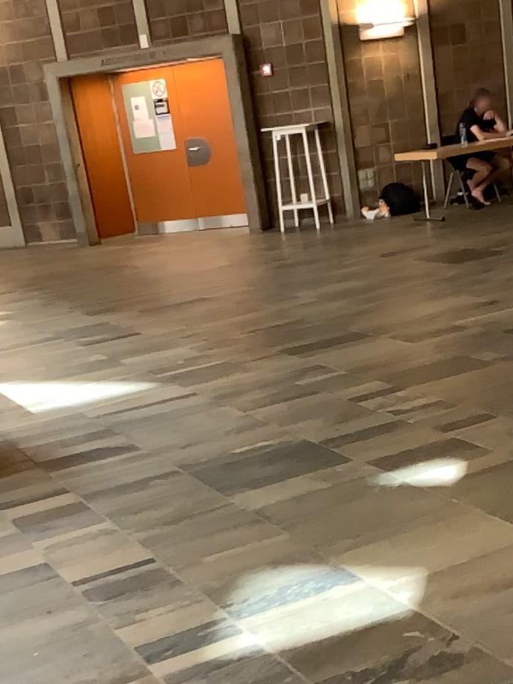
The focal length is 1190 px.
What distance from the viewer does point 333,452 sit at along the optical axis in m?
4.96

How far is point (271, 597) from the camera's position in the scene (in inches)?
142

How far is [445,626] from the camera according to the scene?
326 cm

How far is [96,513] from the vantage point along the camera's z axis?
4.65 meters

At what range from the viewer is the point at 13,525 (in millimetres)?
4679

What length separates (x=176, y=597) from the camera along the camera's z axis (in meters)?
3.72
